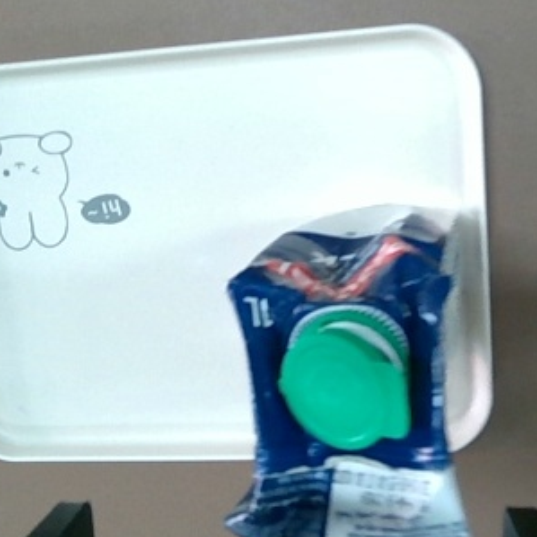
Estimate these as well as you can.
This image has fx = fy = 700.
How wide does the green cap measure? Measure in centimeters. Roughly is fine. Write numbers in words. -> Three centimetres.
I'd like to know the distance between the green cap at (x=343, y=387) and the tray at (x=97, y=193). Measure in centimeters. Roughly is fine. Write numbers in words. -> Twenty-six centimetres.
